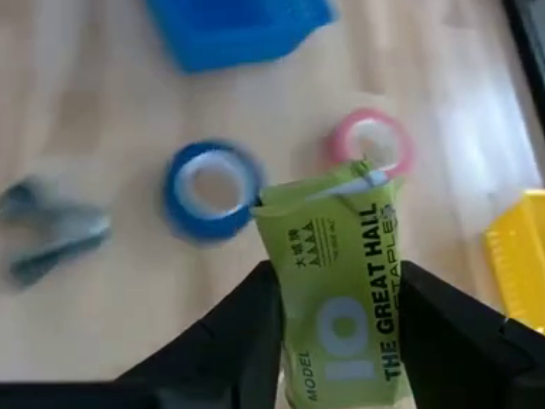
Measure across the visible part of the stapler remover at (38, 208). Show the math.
Physical size: about 4.7 cm
Edges: (22, 180), (67, 259)
Apparent size = sqrt((67 - 22)^2 + (259 - 180)^2) = 91 px
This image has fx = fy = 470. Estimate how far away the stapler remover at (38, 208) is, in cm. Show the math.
Distance from the camera = focal length * physical size / apparent size = 470 * 4.7 / 91 = 24.3 cm
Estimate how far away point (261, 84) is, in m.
0.351
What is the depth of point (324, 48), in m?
0.388
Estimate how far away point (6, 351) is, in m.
0.231
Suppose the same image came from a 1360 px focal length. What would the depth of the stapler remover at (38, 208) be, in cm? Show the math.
Distance from the camera = focal length * physical size / apparent size = 1360 * 4.7 / 91 = 70.2 cm
